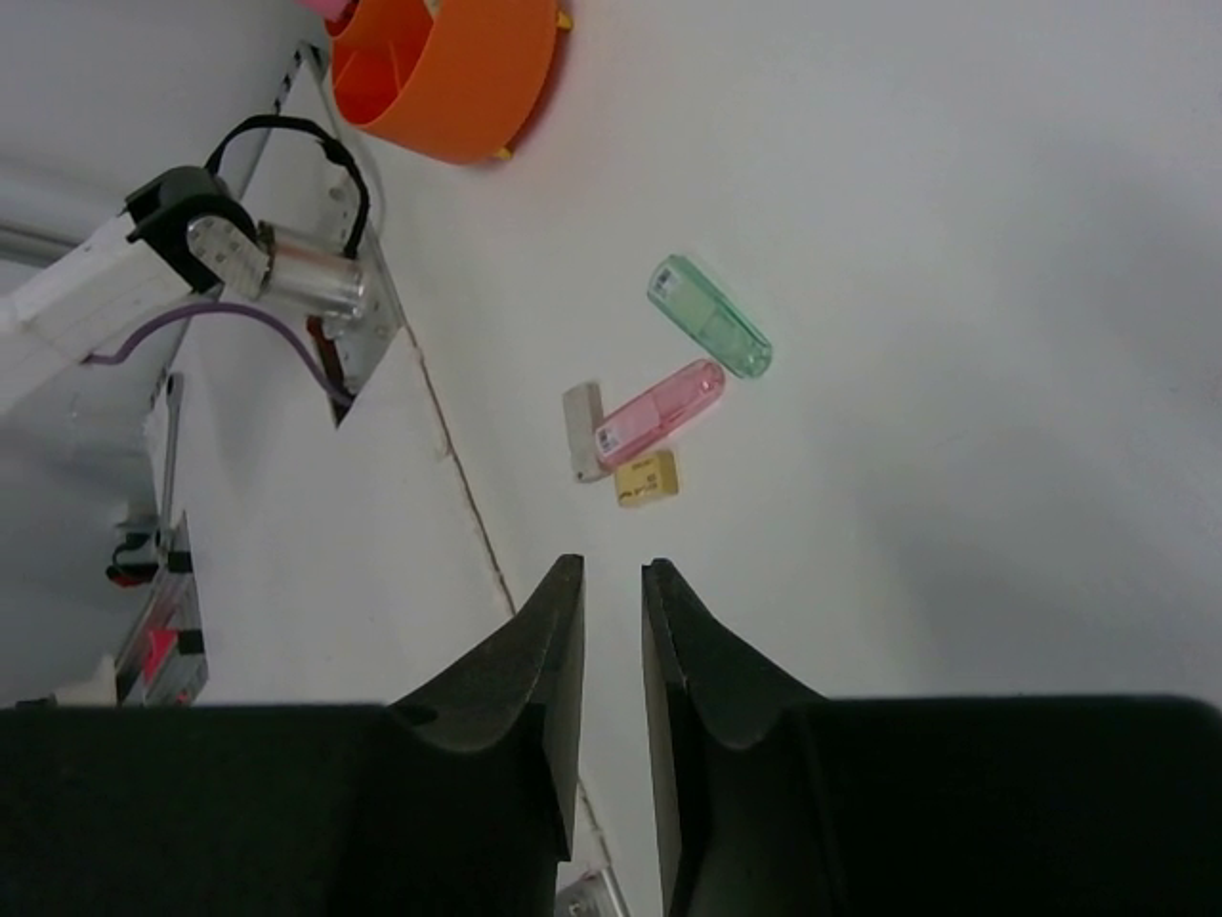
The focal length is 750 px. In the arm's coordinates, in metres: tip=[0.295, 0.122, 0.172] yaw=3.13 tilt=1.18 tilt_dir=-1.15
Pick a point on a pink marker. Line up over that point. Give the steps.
Pink marker: at (684, 392)
Spot straight below the gripper: (965, 573)
Gap right in the image ≈ -0.126 m
Gap up in the image ≈ 0.091 m
Image right, in the arm's axes = (cos(yaw), sin(yaw)) = (cos(3.13), sin(3.13)) = (-1.000, 0.012)
Image up, in the arm's axes = (-sin(yaw), cos(yaw)) = (-0.012, -1.000)
Move = gap right × image right + gap up × image up = -0.126 × (-1.000, 0.012) + 0.091 × (-0.012, -1.000) = (0.125, -0.093) m
Goal = tip + move = (0.295, 0.122) + (0.125, -0.093) = (0.420, 0.029) m
Distance to move = √(0.125² + (-0.093)²) = 0.156 m
Lined up before the move (within 0.02 m)? 0.156 ≥ 0.02, so no
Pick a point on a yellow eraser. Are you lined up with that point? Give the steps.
Yellow eraser: at (646, 478)
Spot straight below the gripper: (965, 573)
Gap right in the image ≈ -0.152 m
Gap up in the image ≈ 0.049 m
Image right, in the arm's axes = (cos(yaw), sin(yaw)) = (cos(3.13), sin(3.13)) = (-1.000, 0.012)
Image up, in the arm's axes = (-sin(yaw), cos(yaw)) = (-0.012, -1.000)
Move = gap right × image right + gap up × image up = -0.152 × (-1.000, 0.012) + 0.049 × (-0.012, -1.000) = (0.151, -0.051) m
Goal = tip + move = (0.295, 0.122) + (0.151, -0.051) = (0.446, 0.071) m
Distance to move = √(0.151² + (-0.051)²) = 0.159 m
Lined up (within 0.02 m)? 0.159 ≥ 0.02, so no
